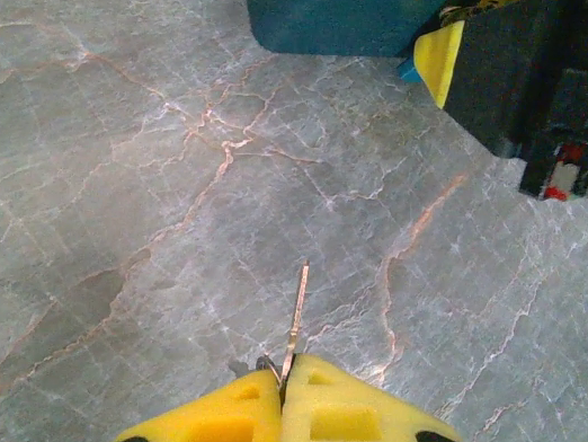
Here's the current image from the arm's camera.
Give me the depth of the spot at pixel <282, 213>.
The camera is 7.7 in from the spot at pixel <282, 213>.
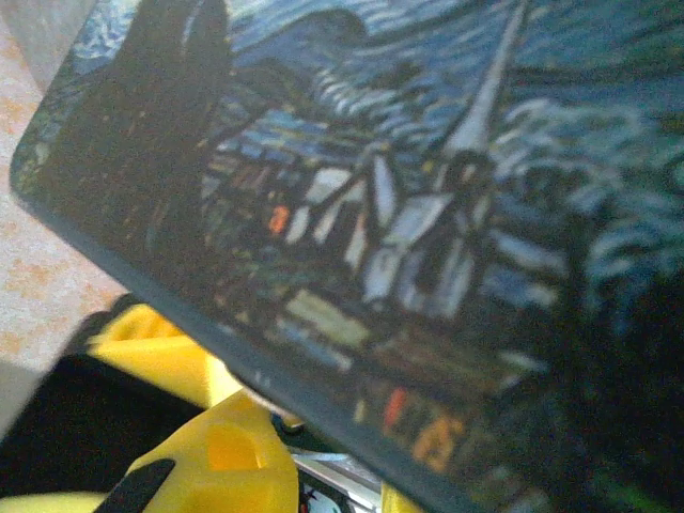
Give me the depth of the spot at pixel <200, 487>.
The camera is 2.2 in from the spot at pixel <200, 487>.
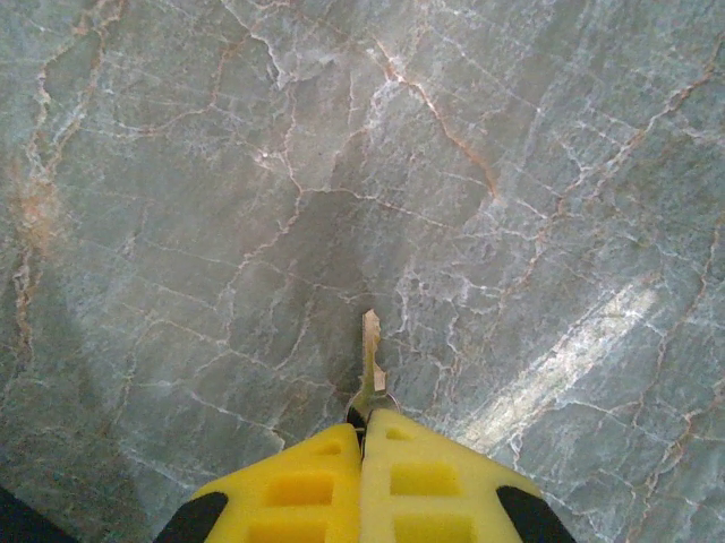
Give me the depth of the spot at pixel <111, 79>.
The camera is 3.7 in from the spot at pixel <111, 79>.
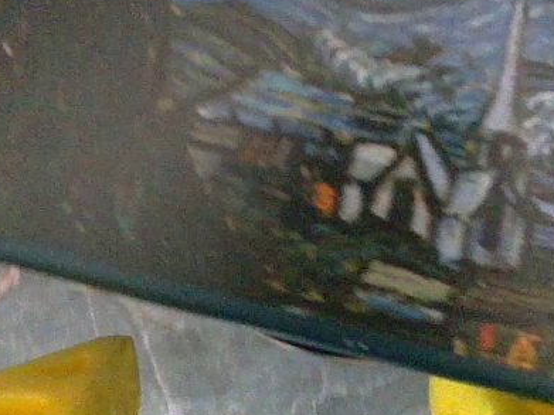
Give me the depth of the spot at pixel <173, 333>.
The camera is 5.3 in from the spot at pixel <173, 333>.
